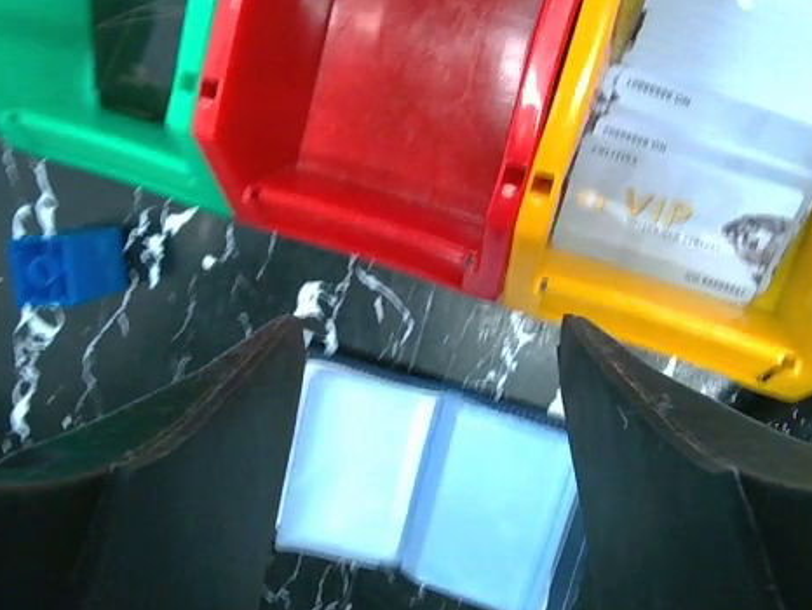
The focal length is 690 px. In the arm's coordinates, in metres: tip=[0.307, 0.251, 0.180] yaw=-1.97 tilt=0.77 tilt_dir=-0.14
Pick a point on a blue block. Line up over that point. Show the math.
Blue block: pixel (70, 269)
Spot straight below the gripper: (501, 263)
Gap right in the image ≈ -0.201 m
Gap up in the image ≈ -0.013 m
Image right, in the arm's axes = (cos(yaw), sin(yaw)) = (cos(-1.97), sin(-1.97)) = (-0.389, -0.921)
Image up, in the arm's axes = (-sin(yaw), cos(yaw)) = (0.921, -0.389)
Move = gap right × image right + gap up × image up = -0.201 × (-0.389, -0.921) + (-0.013) × (0.921, -0.389) = (0.066, 0.190) m
Goal = tip + move = (0.307, 0.251) + (0.066, 0.190) = (0.373, 0.441) m
Length of the move = √(0.066² + 0.190²) = 0.201 m
Lined up before the move (within 0.02 m)? 0.201 ≥ 0.02, so no
